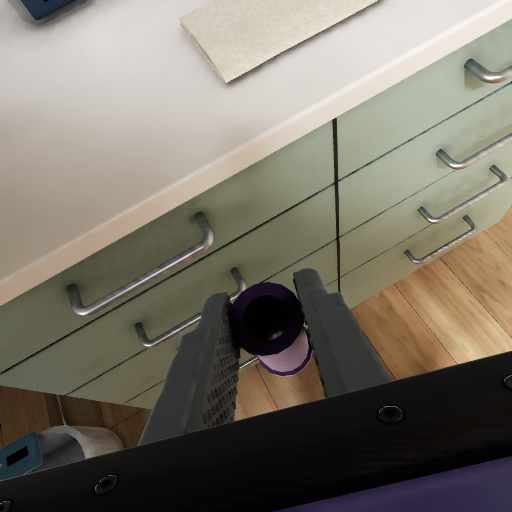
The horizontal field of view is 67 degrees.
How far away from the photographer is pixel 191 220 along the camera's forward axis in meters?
0.375

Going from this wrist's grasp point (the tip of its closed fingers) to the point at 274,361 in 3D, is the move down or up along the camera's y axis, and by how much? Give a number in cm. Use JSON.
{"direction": "down", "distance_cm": 2.6}

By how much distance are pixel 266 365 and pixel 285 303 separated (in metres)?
0.062

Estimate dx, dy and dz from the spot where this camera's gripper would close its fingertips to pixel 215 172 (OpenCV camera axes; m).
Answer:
(-0.036, -0.087, 0.110)

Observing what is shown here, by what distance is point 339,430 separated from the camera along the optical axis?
0.063 meters

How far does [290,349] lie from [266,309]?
24 millimetres

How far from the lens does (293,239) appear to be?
50.6cm

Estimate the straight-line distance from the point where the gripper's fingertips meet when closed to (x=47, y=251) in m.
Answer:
0.189

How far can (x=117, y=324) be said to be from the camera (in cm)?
46.4

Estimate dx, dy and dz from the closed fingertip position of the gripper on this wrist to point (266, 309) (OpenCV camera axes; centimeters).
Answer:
(0.0, 0.2, -0.1)

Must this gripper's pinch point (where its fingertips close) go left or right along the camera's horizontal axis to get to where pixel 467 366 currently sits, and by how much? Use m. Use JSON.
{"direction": "right", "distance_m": 0.033}

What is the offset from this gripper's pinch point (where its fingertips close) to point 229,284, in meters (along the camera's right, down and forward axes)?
(-0.041, 0.016, 0.337)

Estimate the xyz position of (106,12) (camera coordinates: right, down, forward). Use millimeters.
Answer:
(-158, -257, 405)

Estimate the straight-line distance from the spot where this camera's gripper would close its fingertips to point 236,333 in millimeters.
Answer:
28

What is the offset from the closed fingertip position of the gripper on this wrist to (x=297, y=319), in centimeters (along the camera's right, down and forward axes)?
(1.2, 0.3, -2.6)

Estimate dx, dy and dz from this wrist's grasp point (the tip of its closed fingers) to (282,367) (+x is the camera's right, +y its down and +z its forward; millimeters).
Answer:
(8, 33, 10)

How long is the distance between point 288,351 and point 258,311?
24 mm

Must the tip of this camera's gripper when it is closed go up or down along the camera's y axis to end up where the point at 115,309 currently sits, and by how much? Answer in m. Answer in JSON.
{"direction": "down", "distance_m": 0.038}

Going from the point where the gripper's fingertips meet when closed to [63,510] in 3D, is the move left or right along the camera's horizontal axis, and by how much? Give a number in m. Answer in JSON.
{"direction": "left", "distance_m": 0.037}

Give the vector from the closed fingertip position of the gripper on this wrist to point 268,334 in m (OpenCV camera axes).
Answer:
(0.002, 0.021, 0.029)
